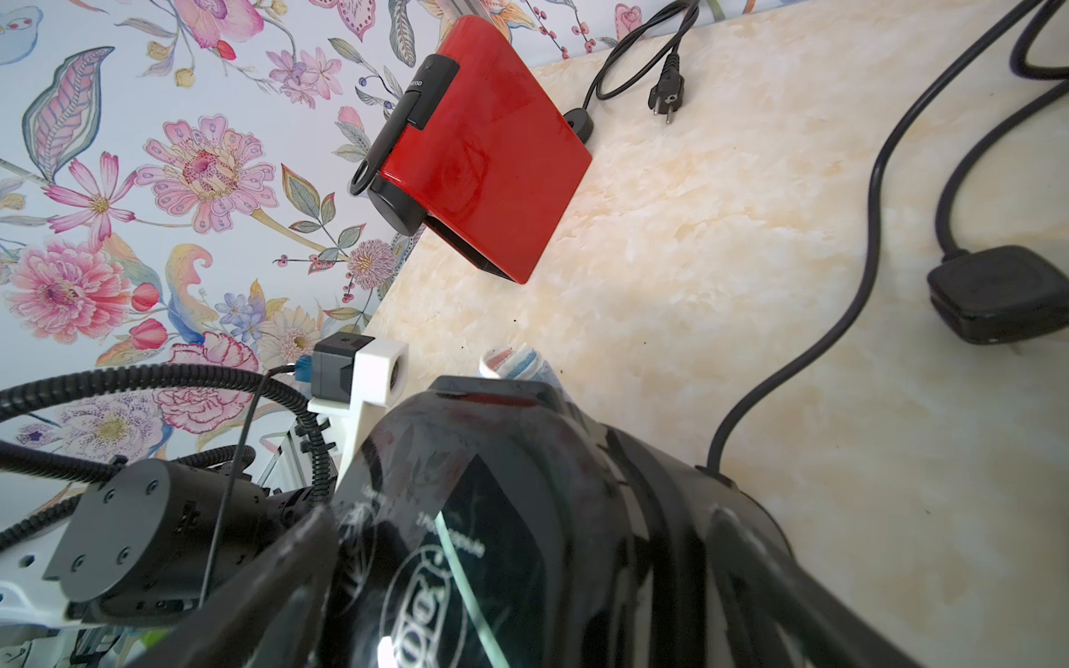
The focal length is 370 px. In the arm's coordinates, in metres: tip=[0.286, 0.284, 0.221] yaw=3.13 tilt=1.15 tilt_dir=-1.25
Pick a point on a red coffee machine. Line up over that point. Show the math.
Red coffee machine: pixel (476, 161)
Spot straight below the gripper: (524, 533)
Error right in the image ≈ -0.120 m
Error up in the image ≈ 0.330 m
Image right, in the arm's axes = (cos(yaw), sin(yaw)) = (cos(3.13), sin(3.13)) = (-1.000, 0.012)
Image up, in the arm's axes = (-sin(yaw), cos(yaw)) = (-0.012, -1.000)
Move = error right × image right + error up × image up = -0.120 × (-1.000, 0.012) + 0.330 × (-0.012, -1.000) = (0.116, -0.331) m
Target = tip + move = (0.286, 0.284) + (0.116, -0.331) = (0.402, -0.047) m
Length of the move = √(0.116² + (-0.331)²) = 0.351 m
Lined up before moving (within 0.02 m)? 0.351 ≥ 0.02, so no
